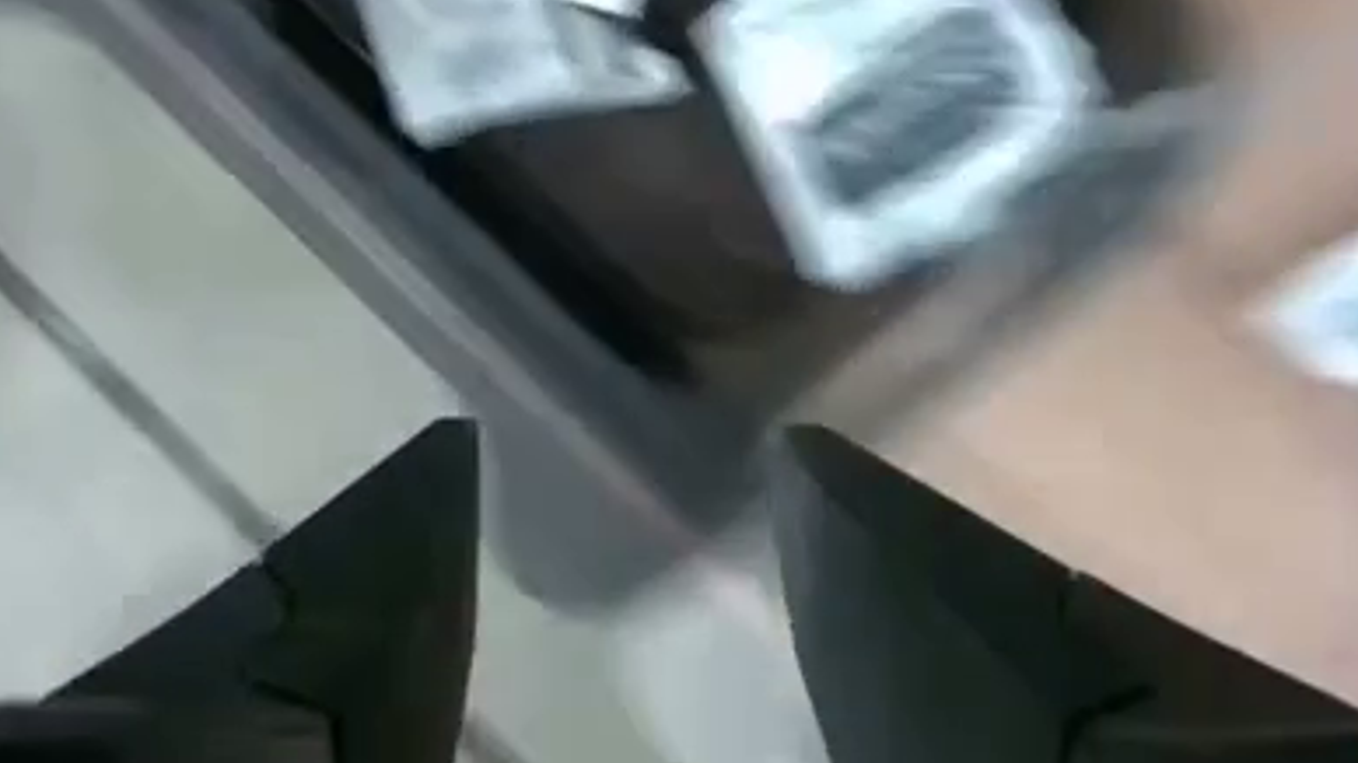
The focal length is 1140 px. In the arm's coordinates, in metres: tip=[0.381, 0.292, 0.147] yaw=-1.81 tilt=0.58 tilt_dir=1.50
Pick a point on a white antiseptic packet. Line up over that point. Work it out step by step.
White antiseptic packet: pixel (904, 75)
Where the gripper would land: (978, 142)
Gap right in the image ≈ -0.014 m
Gap up in the image ≈ 0.011 m
Image right, in the arm's axes = (cos(yaw), sin(yaw)) = (cos(-1.81), sin(-1.81)) = (-0.237, -0.972)
Image up, in the arm's axes = (-sin(yaw), cos(yaw)) = (0.972, -0.237)
Move = gap right · image right + gap up · image up = -0.014 · (-0.237, -0.972) + 0.011 · (0.972, -0.237) = (0.014, 0.011) m
Target = tip + move = (0.381, 0.292) + (0.014, 0.011) = (0.395, 0.303) m
Length of the move = √(0.014² + 0.011²) = 0.018 m
Lined up already (within 0.02 m)? 0.018 < 0.02, so yes
